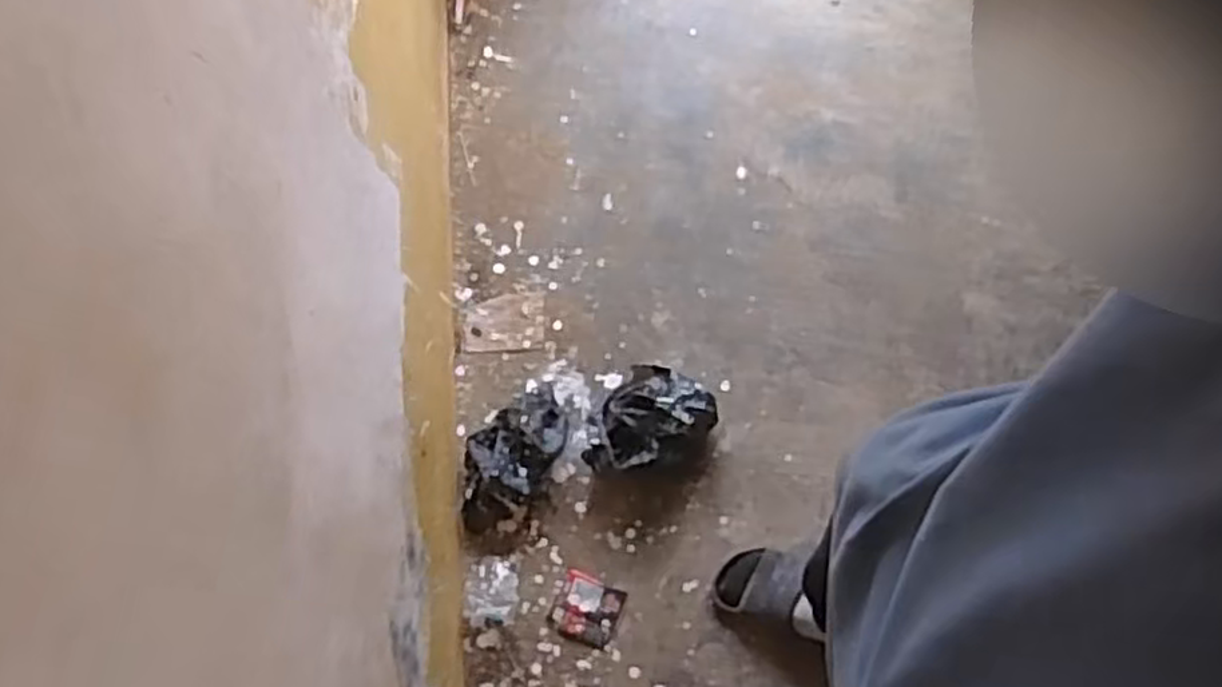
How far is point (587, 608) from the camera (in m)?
1.34
